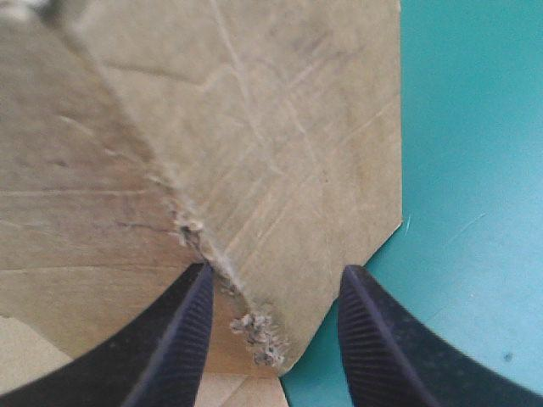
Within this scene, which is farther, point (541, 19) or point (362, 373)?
point (541, 19)

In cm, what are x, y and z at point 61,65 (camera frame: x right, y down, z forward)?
(-3.9, -2.2, 7.8)

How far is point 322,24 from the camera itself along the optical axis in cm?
11.8

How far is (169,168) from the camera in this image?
0.313ft

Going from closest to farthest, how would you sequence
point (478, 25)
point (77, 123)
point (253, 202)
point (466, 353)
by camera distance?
point (77, 123)
point (253, 202)
point (466, 353)
point (478, 25)

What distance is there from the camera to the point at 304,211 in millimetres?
150

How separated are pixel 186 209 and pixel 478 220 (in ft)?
0.576

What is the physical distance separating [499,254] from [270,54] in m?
0.167

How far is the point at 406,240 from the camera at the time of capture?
0.755ft

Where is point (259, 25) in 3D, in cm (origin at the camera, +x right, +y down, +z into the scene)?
(-0.3, -3.8, 10.2)

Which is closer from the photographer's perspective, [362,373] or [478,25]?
[362,373]

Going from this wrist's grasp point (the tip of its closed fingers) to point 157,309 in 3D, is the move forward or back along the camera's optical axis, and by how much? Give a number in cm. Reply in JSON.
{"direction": "back", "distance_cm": 3.2}

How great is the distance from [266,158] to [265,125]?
0.010 m

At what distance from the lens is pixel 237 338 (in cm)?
16.9

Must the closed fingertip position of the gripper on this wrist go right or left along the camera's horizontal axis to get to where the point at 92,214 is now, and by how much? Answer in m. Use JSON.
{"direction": "left", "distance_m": 0.049}

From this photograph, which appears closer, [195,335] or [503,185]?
[195,335]

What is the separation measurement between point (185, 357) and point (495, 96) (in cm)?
24.0

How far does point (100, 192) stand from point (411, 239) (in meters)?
0.175

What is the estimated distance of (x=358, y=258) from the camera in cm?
21.2

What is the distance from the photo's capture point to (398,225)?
0.768ft

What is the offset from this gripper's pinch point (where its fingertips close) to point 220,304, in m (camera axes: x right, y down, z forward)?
(-0.018, 0.009, 0.020)

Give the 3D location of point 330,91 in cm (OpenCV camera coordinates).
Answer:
(1.9, -3.0, 13.5)

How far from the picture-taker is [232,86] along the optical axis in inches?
4.03

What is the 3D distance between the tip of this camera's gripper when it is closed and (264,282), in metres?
0.022

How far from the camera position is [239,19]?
0.097m

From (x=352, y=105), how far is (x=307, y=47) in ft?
0.123

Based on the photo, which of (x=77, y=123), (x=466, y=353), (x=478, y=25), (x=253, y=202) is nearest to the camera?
(x=77, y=123)
